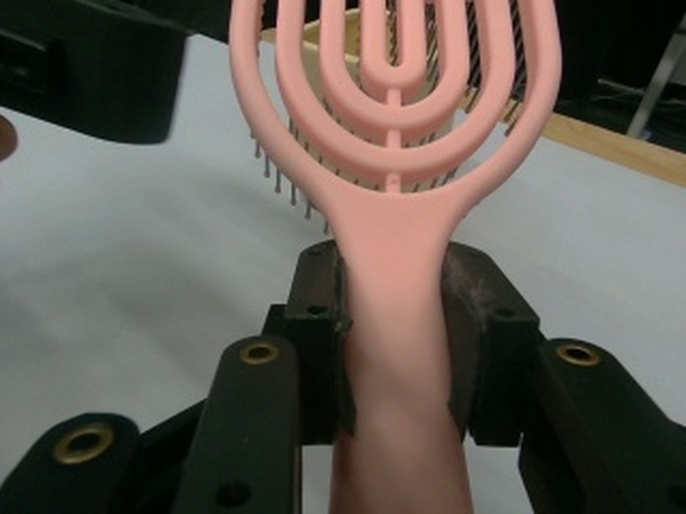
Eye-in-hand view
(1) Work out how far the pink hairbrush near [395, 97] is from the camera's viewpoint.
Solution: It's 9.4 cm away.
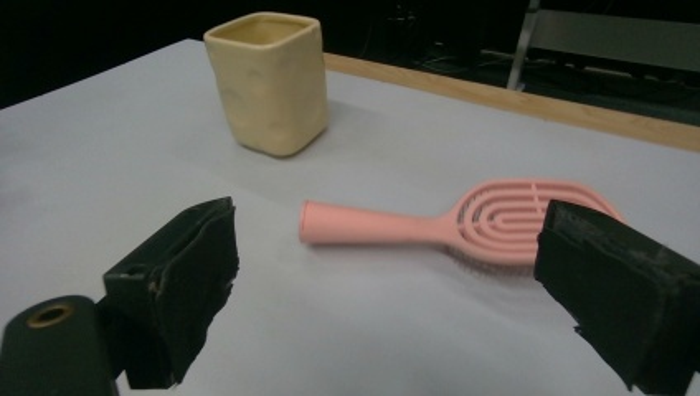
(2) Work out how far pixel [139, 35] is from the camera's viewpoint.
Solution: It's 77.6 cm away.
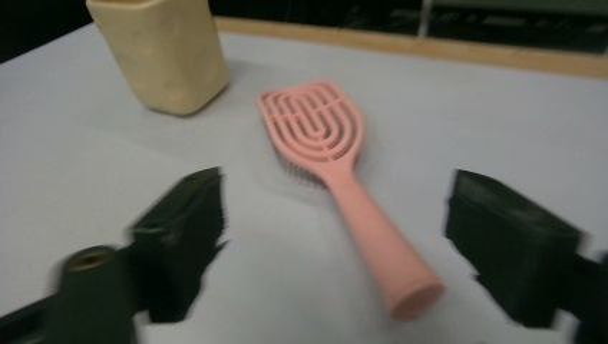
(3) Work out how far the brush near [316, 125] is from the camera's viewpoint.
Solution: It's 24.6 cm away.
